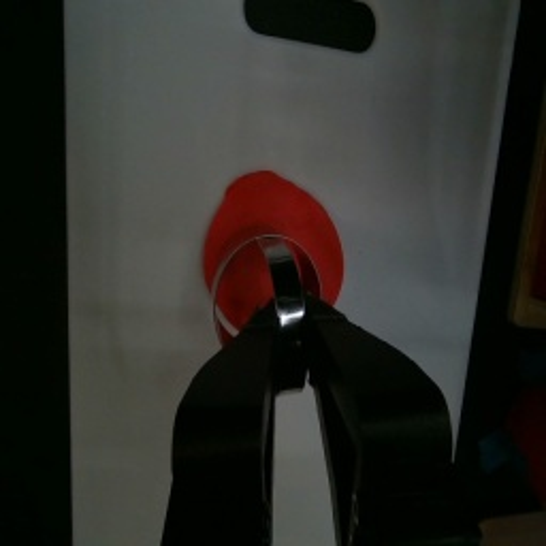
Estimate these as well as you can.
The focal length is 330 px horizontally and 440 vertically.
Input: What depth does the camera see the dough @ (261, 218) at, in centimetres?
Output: roughly 23 centimetres
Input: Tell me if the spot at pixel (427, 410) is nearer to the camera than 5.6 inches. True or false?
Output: true
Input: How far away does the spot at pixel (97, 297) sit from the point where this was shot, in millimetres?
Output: roughly 220 millimetres
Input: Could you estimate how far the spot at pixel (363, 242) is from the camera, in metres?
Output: roughly 0.24 metres
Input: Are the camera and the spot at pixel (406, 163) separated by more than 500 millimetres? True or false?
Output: false
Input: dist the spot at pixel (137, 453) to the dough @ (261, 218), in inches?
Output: roughly 6 inches
